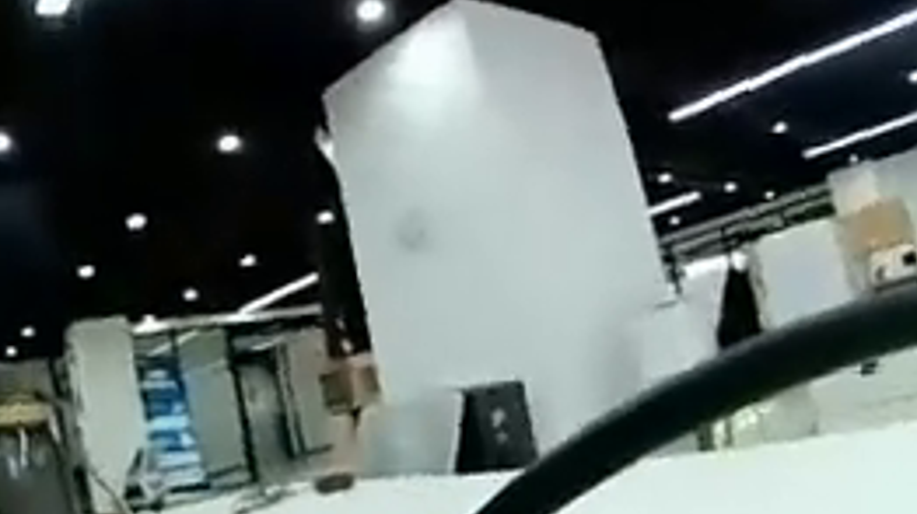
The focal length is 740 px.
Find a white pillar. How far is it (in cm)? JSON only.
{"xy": [484, 162], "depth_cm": 290.4}
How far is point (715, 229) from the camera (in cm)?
522.3
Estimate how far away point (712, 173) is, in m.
5.04
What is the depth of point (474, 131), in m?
2.92
